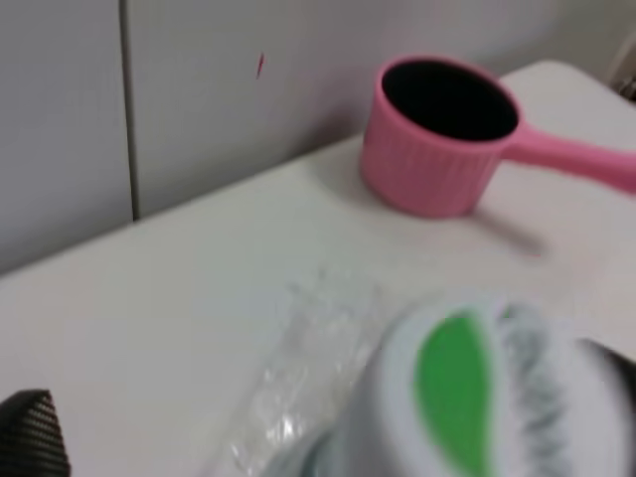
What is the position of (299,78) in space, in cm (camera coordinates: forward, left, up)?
(38.9, 1.5, 10.4)

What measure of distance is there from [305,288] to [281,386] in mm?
61

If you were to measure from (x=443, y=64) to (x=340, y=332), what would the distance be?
0.206 metres

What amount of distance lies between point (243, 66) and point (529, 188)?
0.236 meters

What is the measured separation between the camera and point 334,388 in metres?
0.288

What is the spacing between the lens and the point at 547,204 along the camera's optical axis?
17.70 inches

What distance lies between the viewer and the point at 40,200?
31.0 centimetres

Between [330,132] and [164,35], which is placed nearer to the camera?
[164,35]

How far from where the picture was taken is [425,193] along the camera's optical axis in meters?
0.382

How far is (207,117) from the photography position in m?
0.356

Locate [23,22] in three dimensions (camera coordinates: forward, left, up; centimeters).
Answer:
(25.0, 12.4, 9.0)

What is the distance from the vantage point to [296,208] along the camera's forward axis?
365 millimetres

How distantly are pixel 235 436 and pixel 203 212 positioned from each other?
134mm

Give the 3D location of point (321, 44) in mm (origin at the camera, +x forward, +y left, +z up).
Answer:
(381, 1, 123)

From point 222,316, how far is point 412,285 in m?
0.116

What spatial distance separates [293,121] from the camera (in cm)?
41.0

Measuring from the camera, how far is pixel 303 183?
1.257ft

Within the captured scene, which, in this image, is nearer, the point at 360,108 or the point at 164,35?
the point at 164,35

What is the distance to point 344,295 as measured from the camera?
328 mm

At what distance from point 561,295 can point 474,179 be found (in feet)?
0.303
